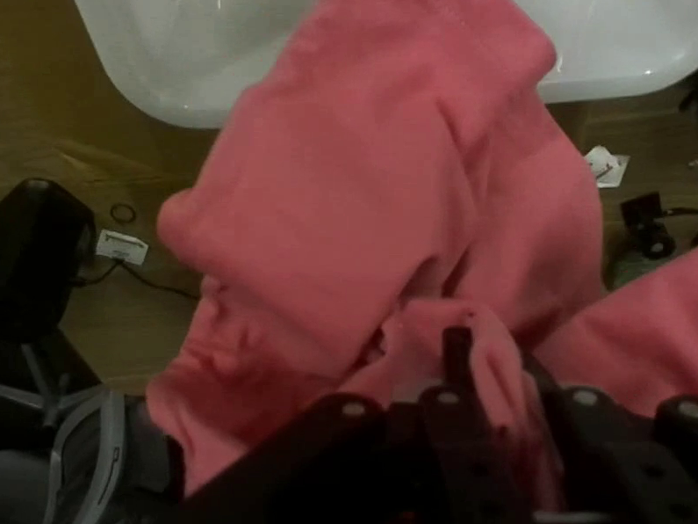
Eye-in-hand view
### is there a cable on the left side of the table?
yes, a thin dark one

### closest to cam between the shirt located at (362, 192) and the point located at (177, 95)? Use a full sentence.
Looking at the shirt located at (362, 192) and the point located at (177, 95), what sits nearer the lens is the shirt.

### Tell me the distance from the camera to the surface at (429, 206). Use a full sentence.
The surface at (429, 206) appears at a camera distance of 16.4 cm.

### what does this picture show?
a dark robot gripper is holding a piece of pink fabric over a wooden surface, with a white plastic container at the top and some black devices off to the sides.

